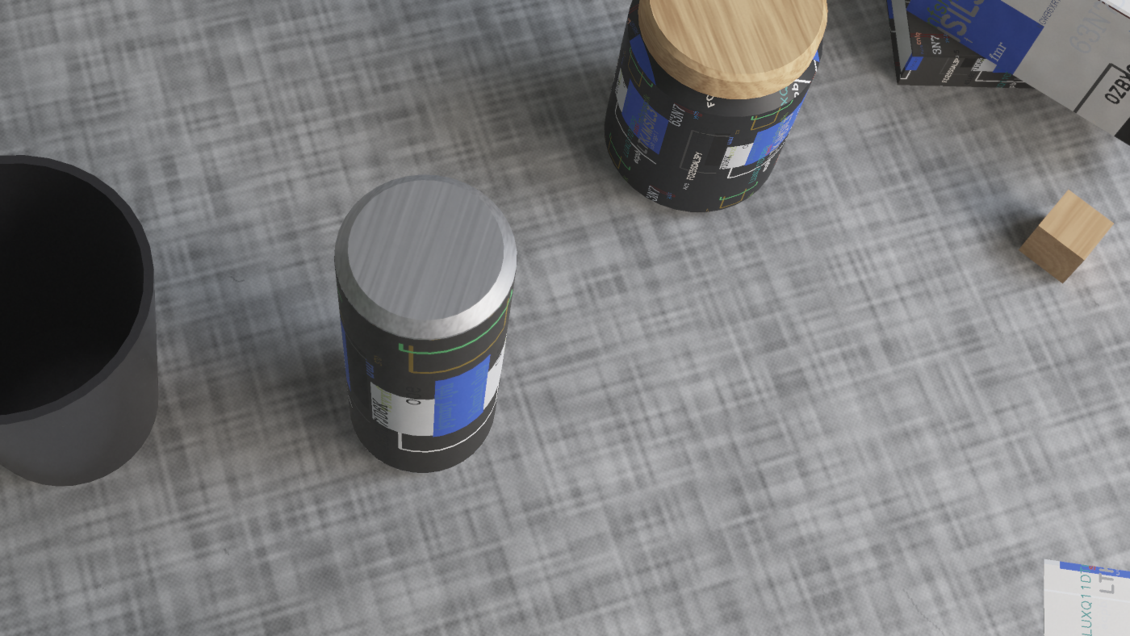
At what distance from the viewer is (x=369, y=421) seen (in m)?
0.526

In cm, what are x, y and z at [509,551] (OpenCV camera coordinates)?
(-2.0, 8.3, 55.3)

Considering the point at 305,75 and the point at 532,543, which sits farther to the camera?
the point at 305,75

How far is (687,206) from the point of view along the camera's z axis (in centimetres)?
60.3

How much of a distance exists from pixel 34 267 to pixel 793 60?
26.9cm

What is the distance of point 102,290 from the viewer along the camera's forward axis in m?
0.540

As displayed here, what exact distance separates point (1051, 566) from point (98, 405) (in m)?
0.340

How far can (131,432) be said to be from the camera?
0.528 meters

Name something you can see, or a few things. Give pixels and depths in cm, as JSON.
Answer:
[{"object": "can", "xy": [424, 318], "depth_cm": 44.0}]

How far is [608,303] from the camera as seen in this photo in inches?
23.42

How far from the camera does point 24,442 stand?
1.556ft

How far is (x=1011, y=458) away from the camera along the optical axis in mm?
585

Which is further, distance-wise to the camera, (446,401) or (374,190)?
(446,401)

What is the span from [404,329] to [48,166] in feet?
0.435

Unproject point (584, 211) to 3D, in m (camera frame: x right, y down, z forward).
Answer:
(0.008, -0.042, 0.609)

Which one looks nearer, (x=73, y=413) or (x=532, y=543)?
(x=73, y=413)

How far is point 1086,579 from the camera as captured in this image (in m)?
0.568

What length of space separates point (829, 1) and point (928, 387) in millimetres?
176
